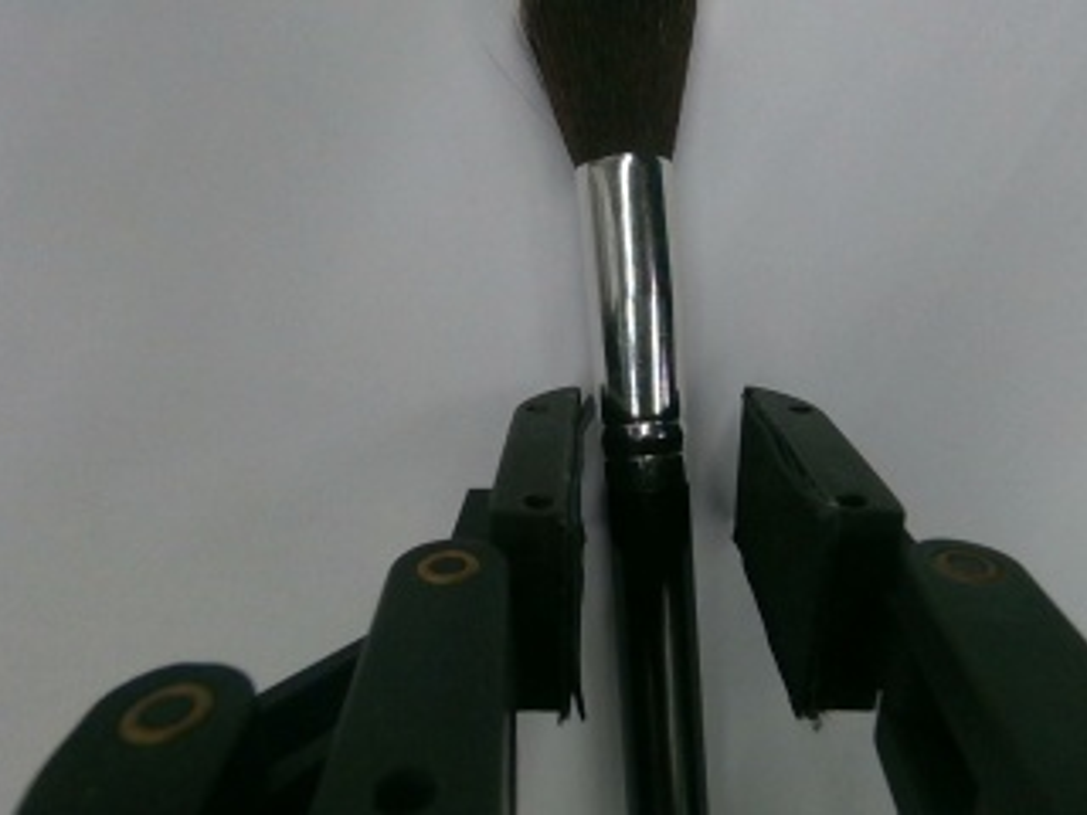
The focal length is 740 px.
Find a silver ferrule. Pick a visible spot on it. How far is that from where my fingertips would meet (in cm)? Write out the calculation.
Where the fingertips would meet: at (648, 456), depth ≈ 11.4 cm
Silver ferrule: at (623, 181), depth ≈ 9.9 cm
Forward = object depth − fingertip depth = 9.9 − 11.4 = -1.5 cm
Right of the fingertips ≈ -0.5 cm
Down from the fingertips ≈ -3.8 cm
Total distance = √(forward² + right² + down²) = √((-1.5)² + (-0.5)² + (-3.8)²) = 4.1 cm
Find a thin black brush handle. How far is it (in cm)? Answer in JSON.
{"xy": [650, 551], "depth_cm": 9.5}
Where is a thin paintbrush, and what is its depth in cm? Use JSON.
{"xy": [613, 42], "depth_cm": 9.8}
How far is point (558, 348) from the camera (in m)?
0.110
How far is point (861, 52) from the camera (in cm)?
10.9
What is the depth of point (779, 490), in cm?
8.0
